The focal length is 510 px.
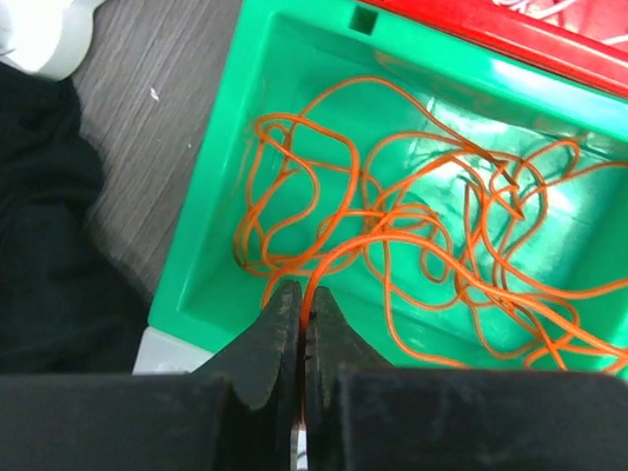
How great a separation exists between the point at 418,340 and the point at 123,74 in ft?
0.595

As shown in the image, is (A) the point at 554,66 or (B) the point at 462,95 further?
(B) the point at 462,95

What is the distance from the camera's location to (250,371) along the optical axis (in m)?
0.084

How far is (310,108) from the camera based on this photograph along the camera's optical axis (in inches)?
8.73

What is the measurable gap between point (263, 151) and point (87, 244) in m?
0.099

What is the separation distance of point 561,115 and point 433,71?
0.124ft

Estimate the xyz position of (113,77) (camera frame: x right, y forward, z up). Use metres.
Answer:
(-0.093, 0.235, 0.074)

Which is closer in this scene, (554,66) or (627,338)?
(554,66)

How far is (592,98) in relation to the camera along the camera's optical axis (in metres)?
0.139

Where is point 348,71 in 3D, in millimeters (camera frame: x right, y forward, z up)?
(15, 216, 70)

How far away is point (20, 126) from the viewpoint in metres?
0.203

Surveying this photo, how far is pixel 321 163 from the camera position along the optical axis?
227 mm

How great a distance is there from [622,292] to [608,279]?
1.1 centimetres

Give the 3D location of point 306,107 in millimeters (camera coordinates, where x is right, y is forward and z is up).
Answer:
(-3, 221, 56)

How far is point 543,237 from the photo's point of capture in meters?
0.224

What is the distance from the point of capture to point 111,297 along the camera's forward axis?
234 mm

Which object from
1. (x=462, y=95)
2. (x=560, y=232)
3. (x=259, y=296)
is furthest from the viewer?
(x=560, y=232)

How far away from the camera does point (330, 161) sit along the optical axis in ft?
0.744

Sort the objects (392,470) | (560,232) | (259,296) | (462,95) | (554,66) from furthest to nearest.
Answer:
(560,232), (259,296), (462,95), (554,66), (392,470)

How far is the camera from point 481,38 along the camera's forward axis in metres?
0.138

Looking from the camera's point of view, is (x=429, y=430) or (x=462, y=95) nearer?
(x=429, y=430)

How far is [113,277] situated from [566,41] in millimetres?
208

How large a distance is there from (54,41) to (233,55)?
0.102 metres
